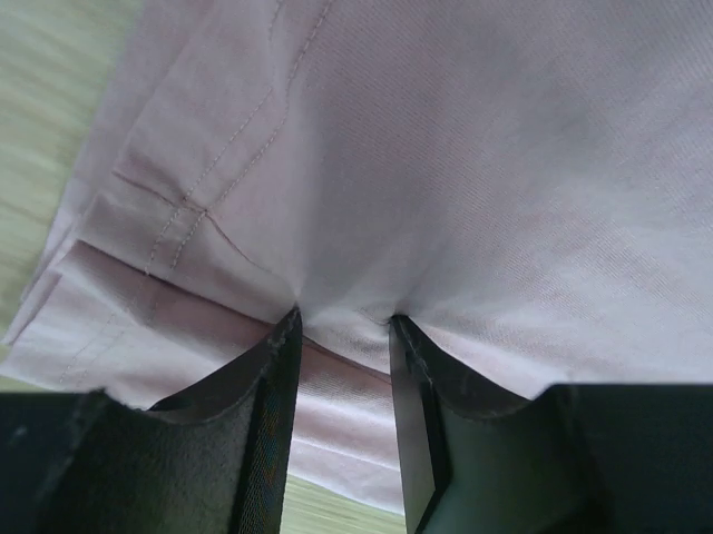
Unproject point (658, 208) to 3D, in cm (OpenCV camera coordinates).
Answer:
(7.7, -1.6, 11.1)

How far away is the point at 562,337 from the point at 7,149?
174mm

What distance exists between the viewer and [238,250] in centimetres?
13.0

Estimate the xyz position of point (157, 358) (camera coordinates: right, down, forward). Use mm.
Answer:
(-76, 34, 165)

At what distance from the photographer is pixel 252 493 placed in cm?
7.1

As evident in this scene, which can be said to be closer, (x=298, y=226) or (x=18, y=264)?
(x=298, y=226)

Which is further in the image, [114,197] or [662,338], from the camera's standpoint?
[662,338]

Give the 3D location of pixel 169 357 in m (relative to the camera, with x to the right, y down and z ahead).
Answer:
(-0.070, 0.033, 0.162)

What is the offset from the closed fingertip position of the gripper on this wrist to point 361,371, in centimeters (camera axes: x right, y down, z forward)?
(0.5, 2.0, 1.6)

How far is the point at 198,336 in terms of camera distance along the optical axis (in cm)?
14.7

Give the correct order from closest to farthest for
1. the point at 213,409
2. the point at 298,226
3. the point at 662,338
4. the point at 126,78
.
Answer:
the point at 213,409 → the point at 126,78 → the point at 298,226 → the point at 662,338

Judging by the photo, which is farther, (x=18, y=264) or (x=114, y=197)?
(x=18, y=264)

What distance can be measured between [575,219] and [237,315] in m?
0.108

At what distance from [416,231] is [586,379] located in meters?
0.096

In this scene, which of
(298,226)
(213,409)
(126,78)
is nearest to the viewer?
(213,409)

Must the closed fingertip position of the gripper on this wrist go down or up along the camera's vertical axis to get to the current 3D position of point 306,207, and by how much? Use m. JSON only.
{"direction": "up", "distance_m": 0.035}

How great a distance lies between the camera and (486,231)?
11.8 centimetres

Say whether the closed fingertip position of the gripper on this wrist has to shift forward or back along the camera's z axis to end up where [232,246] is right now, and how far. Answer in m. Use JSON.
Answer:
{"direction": "back", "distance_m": 0.020}

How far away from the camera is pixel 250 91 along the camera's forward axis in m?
0.100

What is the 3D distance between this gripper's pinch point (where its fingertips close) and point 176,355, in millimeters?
65

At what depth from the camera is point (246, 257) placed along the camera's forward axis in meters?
0.132

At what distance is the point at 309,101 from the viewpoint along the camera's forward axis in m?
0.099

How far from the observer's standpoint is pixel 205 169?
115mm

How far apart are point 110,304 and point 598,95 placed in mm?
151

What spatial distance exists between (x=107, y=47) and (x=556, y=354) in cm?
15.9

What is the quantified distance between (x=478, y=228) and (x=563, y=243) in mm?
24

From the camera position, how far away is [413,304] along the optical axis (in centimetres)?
13.8
